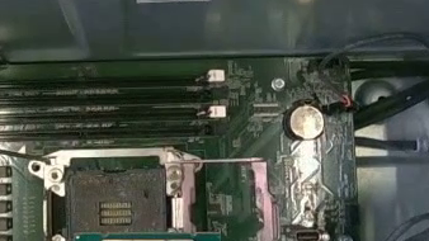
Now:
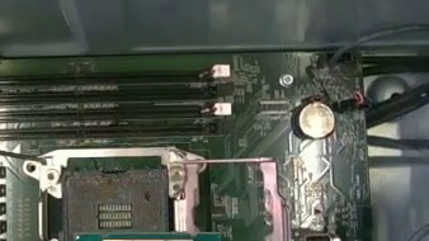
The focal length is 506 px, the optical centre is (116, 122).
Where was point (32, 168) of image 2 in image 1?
[37, 167]
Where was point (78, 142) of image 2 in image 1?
[80, 143]
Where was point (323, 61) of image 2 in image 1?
[312, 66]
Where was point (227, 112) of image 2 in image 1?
[222, 114]
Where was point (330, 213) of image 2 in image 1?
[319, 210]
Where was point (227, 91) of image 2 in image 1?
[222, 95]
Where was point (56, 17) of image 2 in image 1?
[61, 26]
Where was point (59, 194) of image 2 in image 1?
[62, 192]
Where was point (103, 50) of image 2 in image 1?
[104, 55]
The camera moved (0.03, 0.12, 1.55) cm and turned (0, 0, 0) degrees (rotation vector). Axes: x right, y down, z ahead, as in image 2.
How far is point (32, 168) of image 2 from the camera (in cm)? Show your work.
Same point in image 1: (37, 167)
Lens distortion: small
With the camera's turn undone = (37, 167) rotated by (0, 0, 0) degrees = (37, 167)
Parallax in x = 37 - 32 = 5 px, too small to triangulate
Estimated depth ≈ 28.4 cm
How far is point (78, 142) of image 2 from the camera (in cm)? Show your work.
Same point in image 1: (80, 143)
Lens distortion: small
With the camera's turn undone = (80, 143) rotated by (0, 0, 0) degrees = (80, 143)
Parallax in x = 80 - 78 = 2 px, too small to triangulate
Estimated depth ≈ 28.5 cm
